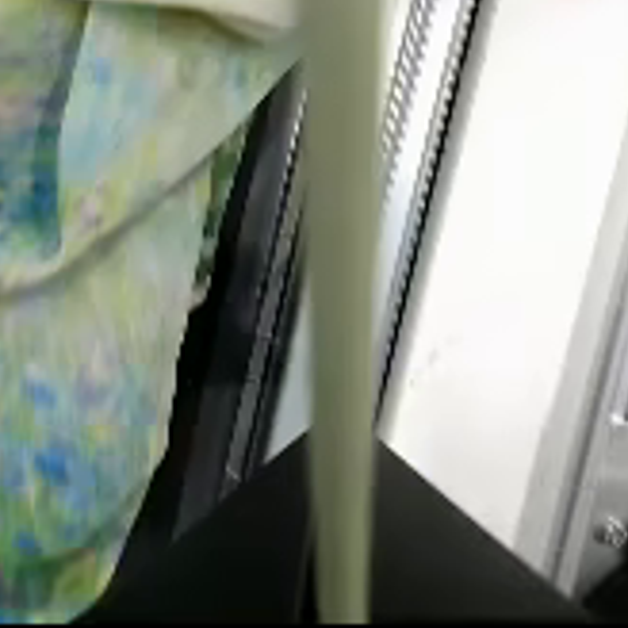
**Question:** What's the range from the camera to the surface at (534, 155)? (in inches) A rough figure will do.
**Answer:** Around 13 inches.

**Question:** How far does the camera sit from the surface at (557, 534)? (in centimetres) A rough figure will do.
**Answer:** Around 35 centimetres.

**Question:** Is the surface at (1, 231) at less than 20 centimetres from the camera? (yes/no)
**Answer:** No.

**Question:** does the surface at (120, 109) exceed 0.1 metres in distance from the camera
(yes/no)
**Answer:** Yes.

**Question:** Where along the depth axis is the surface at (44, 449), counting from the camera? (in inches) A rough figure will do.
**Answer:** Around 11 inches.

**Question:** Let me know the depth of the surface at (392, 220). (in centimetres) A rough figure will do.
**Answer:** Around 33 centimetres.

